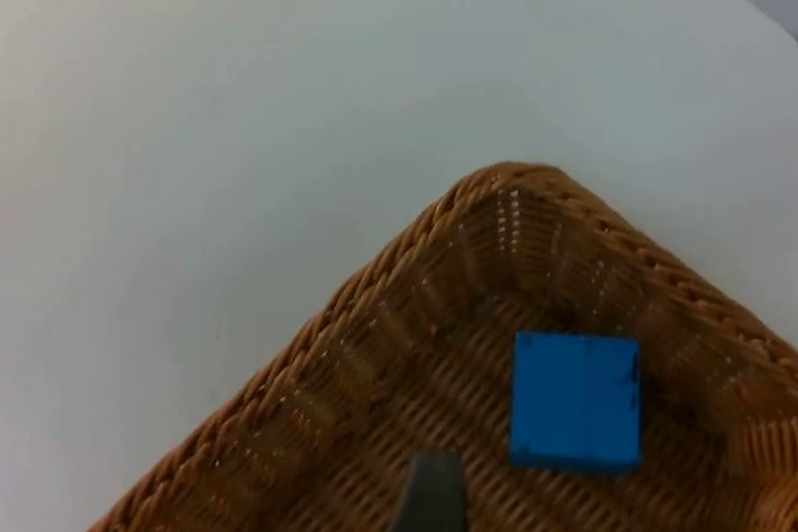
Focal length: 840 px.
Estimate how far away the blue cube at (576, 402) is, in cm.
32.3
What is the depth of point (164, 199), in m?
0.455
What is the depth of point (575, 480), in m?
0.372
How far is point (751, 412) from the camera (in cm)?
35.1
